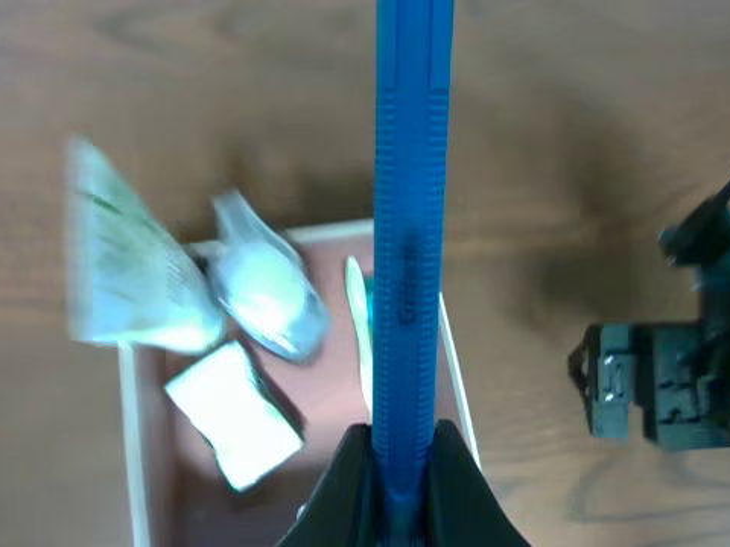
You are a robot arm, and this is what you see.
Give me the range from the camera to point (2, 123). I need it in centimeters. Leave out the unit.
40.0

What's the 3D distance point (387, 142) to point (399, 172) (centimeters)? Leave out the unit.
0.5

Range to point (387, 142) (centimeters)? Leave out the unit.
6.9

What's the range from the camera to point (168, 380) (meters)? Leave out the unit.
0.360

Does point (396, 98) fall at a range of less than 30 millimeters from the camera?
no

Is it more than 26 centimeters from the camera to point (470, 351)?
yes

